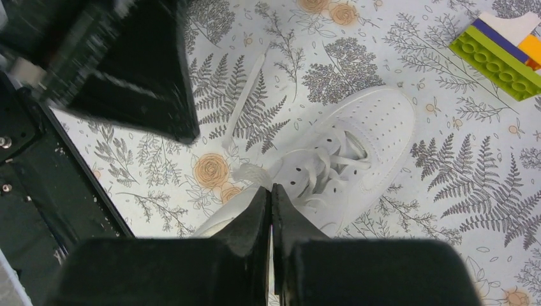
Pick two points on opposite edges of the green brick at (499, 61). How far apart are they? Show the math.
True size ~ 3.2 cm
Edge pixels: (488, 78), (507, 52)
Apparent size = sqrt((507 - 488)**2 + (78 - 52)**2) = 32 px
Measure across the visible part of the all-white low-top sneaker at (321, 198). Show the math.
True size ~ 8.1 cm
Edge pixels: (291, 151), (341, 228)
Apparent size = sqrt((341 - 291)**2 + (228 - 151)**2) = 92 px
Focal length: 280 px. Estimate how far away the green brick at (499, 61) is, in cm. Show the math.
Distance = focal length * true size / apparent size = 280 * 3.2 / 32 = 28.0 cm
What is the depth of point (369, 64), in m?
0.314
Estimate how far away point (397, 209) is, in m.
0.292
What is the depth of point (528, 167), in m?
0.288
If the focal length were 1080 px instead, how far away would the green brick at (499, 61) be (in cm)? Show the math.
Distance = focal length * true size / apparent size = 1080 * 3.2 / 32 = 108.0 cm
